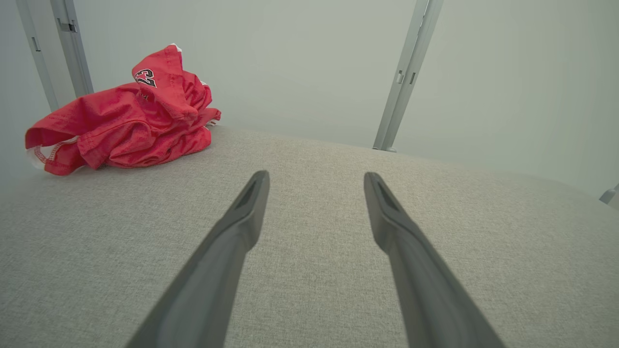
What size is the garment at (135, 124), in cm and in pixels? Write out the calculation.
Actual size ~ 23.5 cm
Edges: (54, 173), (205, 84)
Size in pixels = sqrt((205 - 54)**2 + (173 - 84)**2) = 175 px
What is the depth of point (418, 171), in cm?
42.9
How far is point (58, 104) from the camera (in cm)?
65.6
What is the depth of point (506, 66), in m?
0.69
